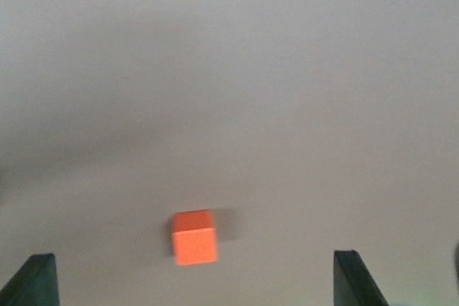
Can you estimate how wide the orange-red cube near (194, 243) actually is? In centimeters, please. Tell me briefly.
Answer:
Approximately 5.6 cm.
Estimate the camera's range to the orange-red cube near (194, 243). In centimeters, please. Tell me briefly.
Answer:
Estimated at 60.4 cm.
